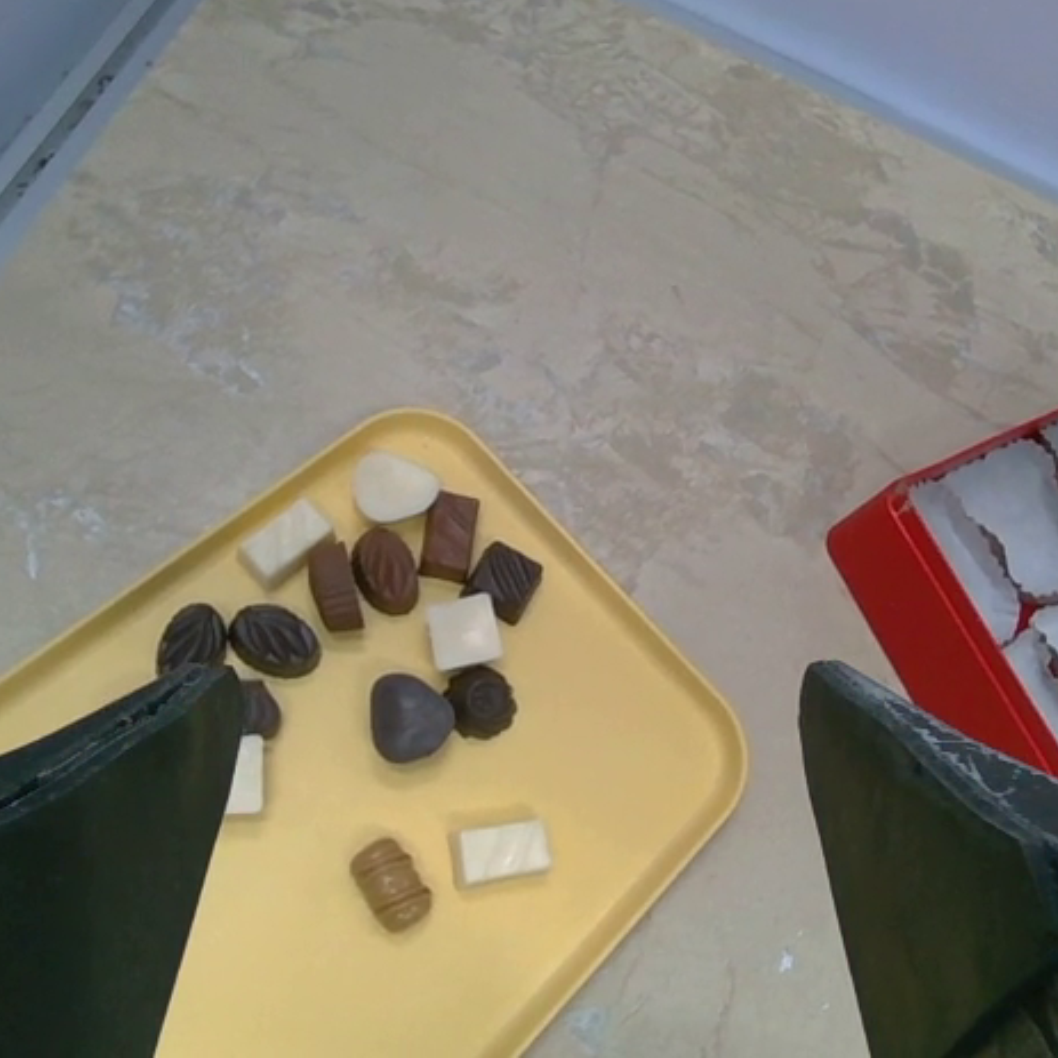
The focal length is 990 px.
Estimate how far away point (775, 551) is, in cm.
45.8
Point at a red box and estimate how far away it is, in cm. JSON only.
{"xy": [919, 613], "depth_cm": 42.1}
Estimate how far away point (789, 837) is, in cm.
40.8
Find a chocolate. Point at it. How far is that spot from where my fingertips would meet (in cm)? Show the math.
Where the fingertips would meet: pixel (516, 685), depth ≈ 14.8 cm
Chocolate: pixel (273, 640), depth ≈ 36.8 cm
Ahead = object depth - fingertip depth = 36.8 - 14.8 = 22.0 cm
Right of the fingertips ≈ -10.3 cm
Down from the fingertips ≈ 2.1 cm
Distance = sqrt(ahead^2 + right^2 + down^2) = sqrt(22.0^2 + (-10.3)^2 + 2.1^2) = 24.4 cm
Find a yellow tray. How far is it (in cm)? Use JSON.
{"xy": [615, 759], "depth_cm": 39.8}
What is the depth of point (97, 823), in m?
0.102
